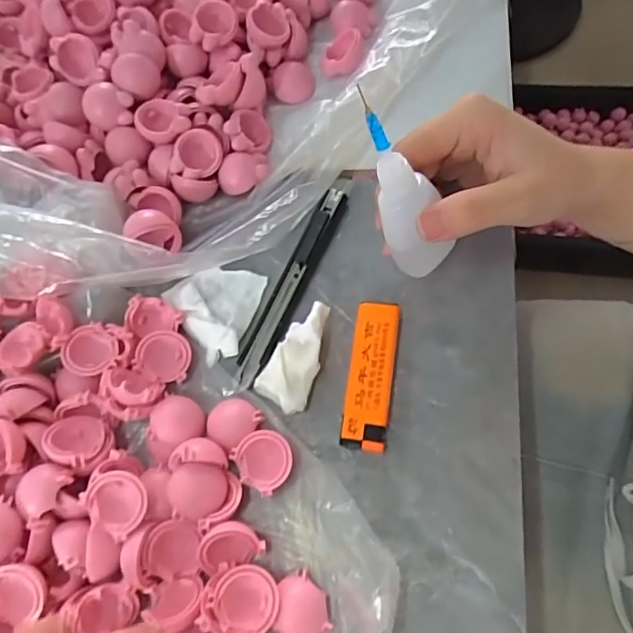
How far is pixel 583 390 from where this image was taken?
40.3cm

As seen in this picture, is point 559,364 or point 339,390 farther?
point 559,364

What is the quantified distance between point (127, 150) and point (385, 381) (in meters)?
0.223

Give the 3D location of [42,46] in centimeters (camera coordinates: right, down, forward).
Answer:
(-19.1, -18.8, 36.1)

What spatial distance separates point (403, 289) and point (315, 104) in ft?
0.491

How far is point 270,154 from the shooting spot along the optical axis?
1.123 ft

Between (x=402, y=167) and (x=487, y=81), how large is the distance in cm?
22.0

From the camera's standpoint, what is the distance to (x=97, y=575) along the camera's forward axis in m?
0.250

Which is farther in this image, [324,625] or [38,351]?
[38,351]

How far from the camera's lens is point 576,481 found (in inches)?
15.32

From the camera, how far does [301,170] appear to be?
32.5cm

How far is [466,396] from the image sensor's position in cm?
27.4

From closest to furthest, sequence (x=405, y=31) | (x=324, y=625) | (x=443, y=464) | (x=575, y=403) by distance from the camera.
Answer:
(x=324, y=625)
(x=443, y=464)
(x=405, y=31)
(x=575, y=403)

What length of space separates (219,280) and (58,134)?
14.1 cm

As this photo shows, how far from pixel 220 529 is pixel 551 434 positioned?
0.276 meters

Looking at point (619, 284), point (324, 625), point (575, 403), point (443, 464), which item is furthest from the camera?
point (619, 284)

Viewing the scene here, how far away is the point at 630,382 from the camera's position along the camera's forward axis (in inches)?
15.71

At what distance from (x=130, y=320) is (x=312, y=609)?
0.182 metres

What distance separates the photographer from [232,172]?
0.329 m

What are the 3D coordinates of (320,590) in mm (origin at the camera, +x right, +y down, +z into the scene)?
(2, 131, 245)

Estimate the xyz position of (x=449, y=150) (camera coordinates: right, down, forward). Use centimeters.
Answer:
(6.7, -8.3, 25.8)

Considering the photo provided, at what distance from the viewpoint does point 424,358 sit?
285 mm

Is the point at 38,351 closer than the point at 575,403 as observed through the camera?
Yes
